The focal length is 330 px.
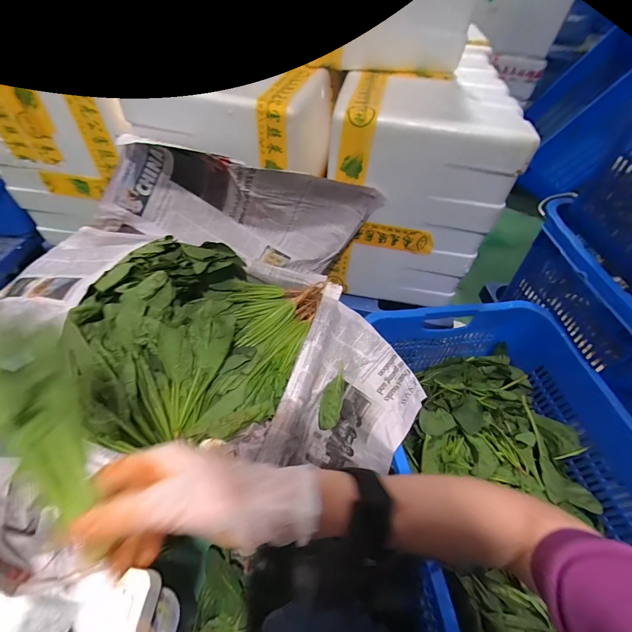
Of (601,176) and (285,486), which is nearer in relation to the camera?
(285,486)

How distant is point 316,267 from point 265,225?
14.9cm

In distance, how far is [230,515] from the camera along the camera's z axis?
0.207 m

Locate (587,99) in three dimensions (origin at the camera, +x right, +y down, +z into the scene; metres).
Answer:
(1.081, -0.862, 1.306)

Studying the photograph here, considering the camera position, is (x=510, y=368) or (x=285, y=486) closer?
(x=285, y=486)

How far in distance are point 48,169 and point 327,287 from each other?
27.30 inches

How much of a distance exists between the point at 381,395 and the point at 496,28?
1.615m

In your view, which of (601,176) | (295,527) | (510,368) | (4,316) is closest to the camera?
(295,527)

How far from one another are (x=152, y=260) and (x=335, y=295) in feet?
1.115

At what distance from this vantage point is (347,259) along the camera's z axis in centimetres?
80.3

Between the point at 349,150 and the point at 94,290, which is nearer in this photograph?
the point at 94,290

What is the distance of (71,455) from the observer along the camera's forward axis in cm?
21.8

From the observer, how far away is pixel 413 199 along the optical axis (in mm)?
667

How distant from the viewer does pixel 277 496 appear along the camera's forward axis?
21.4 centimetres

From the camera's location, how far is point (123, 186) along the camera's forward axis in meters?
0.712

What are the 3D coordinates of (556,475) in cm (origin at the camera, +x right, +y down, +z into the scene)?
(45.2, 30.1, 61.5)

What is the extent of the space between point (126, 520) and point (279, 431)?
0.288m

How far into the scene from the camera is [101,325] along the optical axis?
0.516 metres

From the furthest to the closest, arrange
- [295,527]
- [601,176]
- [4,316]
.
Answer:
[601,176] → [4,316] → [295,527]

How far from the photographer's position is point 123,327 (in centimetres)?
49.3

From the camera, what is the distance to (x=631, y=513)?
0.558 metres

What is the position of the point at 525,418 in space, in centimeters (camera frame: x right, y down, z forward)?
(43.4, 21.3, 67.7)

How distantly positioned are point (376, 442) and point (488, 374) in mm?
431
